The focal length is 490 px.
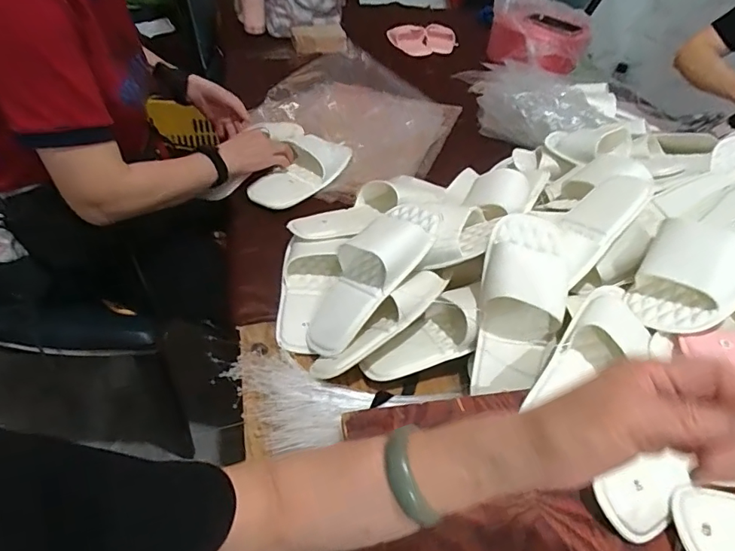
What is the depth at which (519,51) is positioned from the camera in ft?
4.696

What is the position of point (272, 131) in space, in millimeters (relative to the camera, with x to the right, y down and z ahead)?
(-183, -278, 943)

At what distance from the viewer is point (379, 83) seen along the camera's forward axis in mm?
1167

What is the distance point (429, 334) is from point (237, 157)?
0.479 meters

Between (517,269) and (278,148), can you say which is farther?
(278,148)

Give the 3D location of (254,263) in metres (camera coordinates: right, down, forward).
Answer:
(-0.168, -0.018, 0.730)

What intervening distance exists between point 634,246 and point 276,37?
1.309 m

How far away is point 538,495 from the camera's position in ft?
1.481

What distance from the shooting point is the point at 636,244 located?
1.974ft

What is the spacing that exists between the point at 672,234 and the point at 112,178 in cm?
70.4

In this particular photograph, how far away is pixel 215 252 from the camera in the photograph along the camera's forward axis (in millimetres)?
847

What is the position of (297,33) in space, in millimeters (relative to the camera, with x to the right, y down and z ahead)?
(-215, -741, 1500)

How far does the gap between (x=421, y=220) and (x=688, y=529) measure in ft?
1.345

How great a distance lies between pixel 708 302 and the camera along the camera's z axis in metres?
0.513

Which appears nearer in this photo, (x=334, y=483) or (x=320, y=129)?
(x=334, y=483)

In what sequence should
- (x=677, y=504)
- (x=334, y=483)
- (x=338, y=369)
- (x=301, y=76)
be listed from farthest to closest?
(x=301, y=76) → (x=338, y=369) → (x=677, y=504) → (x=334, y=483)

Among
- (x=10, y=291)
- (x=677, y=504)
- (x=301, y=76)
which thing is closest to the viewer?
(x=677, y=504)

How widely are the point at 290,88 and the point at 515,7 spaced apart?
0.860 m

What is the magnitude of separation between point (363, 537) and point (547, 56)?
143.6cm

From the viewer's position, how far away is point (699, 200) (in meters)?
0.634

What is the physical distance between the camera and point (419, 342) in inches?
24.15

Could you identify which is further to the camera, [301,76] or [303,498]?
[301,76]

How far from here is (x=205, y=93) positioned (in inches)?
40.26
